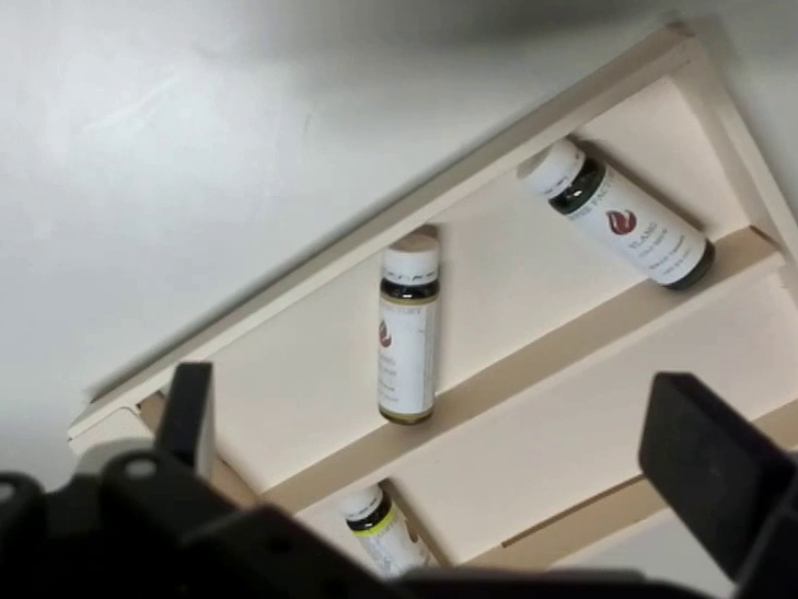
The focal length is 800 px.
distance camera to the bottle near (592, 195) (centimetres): 28.9
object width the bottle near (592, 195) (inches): 0.9
